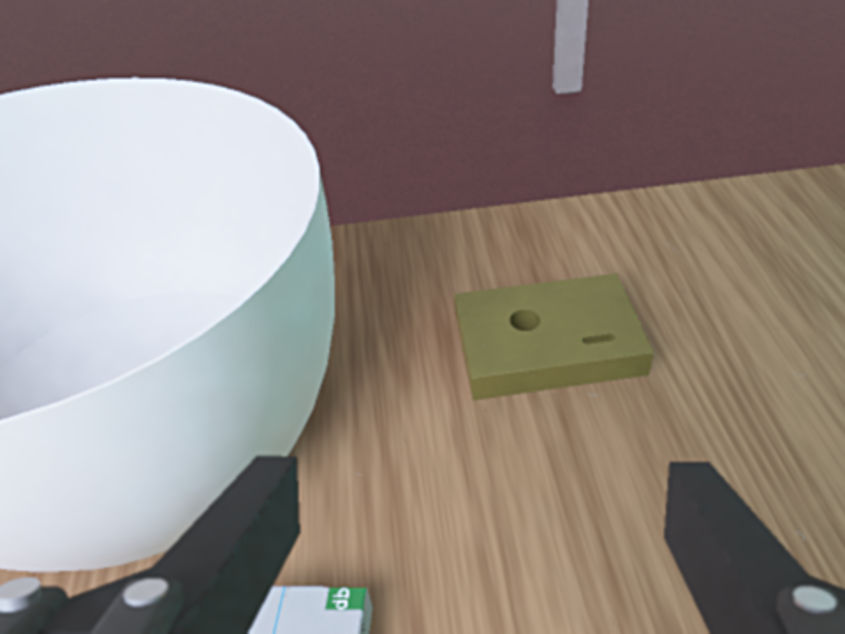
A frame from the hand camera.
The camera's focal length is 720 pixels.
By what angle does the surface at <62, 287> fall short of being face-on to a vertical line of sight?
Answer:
67 deg
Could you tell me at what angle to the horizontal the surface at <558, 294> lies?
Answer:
0 deg
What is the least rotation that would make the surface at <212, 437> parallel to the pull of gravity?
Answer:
6 deg
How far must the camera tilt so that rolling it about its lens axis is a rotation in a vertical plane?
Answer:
43 deg
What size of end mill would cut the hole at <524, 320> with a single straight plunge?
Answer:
18 mm
